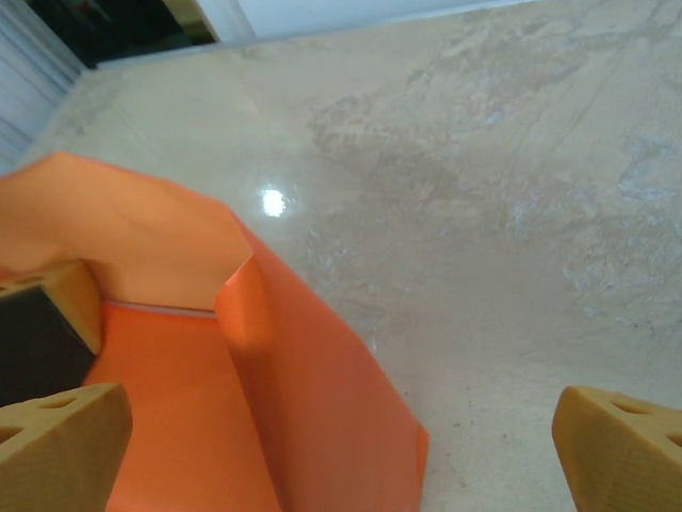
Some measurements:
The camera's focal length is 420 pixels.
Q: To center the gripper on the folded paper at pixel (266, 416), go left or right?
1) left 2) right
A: 1)
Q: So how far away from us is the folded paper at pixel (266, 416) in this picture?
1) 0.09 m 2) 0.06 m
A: 1)
